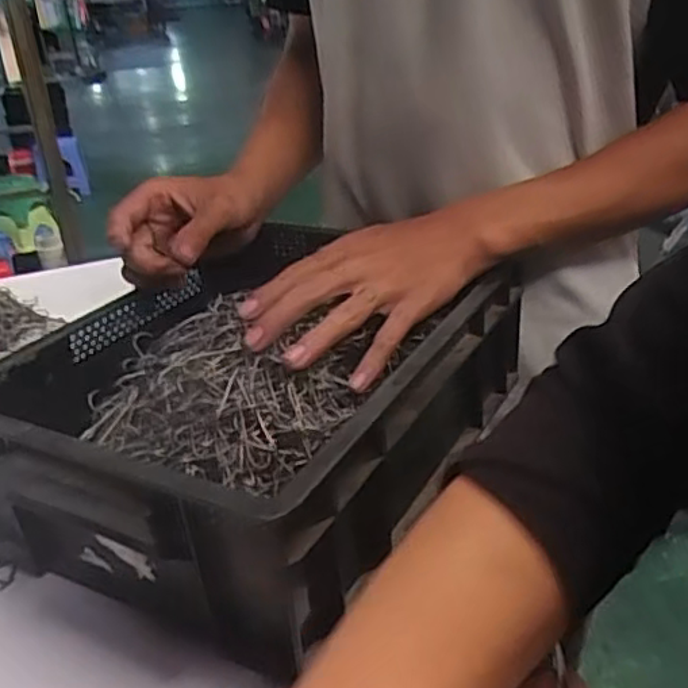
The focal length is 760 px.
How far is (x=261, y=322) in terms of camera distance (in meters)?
0.46

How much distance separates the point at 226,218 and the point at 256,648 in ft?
0.98

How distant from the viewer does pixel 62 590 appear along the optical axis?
1.484 feet

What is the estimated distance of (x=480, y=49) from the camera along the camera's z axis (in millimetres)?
530

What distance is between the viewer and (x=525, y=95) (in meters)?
0.53

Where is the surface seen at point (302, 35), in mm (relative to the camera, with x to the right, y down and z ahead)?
(-37, -273, 670)

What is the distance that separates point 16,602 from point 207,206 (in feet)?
0.92

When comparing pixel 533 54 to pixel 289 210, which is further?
pixel 289 210

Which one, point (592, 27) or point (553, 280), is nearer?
point (592, 27)

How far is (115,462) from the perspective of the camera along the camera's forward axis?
36.8 centimetres

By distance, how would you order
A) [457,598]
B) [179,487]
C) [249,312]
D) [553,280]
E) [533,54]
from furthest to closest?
[553,280]
[533,54]
[249,312]
[179,487]
[457,598]

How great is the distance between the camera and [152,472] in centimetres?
35.3

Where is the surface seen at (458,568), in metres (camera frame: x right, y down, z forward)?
(0.039, 0.075, 0.253)

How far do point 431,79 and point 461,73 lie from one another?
0.070 ft

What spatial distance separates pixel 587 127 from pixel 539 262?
0.335 feet

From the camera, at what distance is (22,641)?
42.6 cm

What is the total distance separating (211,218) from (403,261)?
149 mm

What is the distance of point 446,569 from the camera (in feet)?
0.84

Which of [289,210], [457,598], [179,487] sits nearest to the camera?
[457,598]

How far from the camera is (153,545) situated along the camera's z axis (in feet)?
1.19

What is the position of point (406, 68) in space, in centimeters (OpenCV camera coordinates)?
(4.5, -20.0, 54.6)

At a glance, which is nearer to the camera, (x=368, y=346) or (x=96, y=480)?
(x=96, y=480)

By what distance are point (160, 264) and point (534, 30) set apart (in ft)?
1.00
